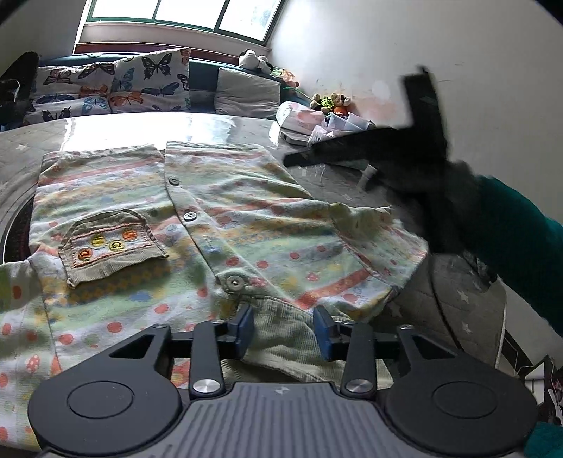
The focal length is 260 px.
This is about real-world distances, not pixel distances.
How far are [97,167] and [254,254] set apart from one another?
8.71 inches

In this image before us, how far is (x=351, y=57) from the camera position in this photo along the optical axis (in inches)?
69.80

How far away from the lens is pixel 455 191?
204 mm

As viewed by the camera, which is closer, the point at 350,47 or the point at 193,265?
the point at 193,265

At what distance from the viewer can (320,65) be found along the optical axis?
2.025 metres

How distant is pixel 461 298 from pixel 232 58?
2623mm

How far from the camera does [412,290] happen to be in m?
0.275

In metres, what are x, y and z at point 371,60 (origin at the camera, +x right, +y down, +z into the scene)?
(0.724, -1.537, 1.659)

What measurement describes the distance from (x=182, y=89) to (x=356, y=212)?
1770 millimetres

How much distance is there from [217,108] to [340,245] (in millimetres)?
1891

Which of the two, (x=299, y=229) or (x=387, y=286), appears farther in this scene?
(x=299, y=229)

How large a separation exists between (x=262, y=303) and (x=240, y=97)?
206.2cm

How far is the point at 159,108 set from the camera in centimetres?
141.9

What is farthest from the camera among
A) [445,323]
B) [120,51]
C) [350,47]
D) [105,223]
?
[350,47]

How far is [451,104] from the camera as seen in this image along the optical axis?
1.328m

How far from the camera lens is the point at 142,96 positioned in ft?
4.294

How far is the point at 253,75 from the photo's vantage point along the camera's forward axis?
1781 mm

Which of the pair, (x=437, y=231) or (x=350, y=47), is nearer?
(x=437, y=231)

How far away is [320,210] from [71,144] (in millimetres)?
362

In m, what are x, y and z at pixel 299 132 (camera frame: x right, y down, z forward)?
(0.041, -0.294, 0.622)

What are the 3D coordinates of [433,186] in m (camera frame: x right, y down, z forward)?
(0.141, -0.058, 0.212)

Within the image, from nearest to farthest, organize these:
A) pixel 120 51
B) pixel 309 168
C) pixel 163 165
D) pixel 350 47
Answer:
pixel 163 165, pixel 309 168, pixel 120 51, pixel 350 47

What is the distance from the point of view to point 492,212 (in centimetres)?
19.4
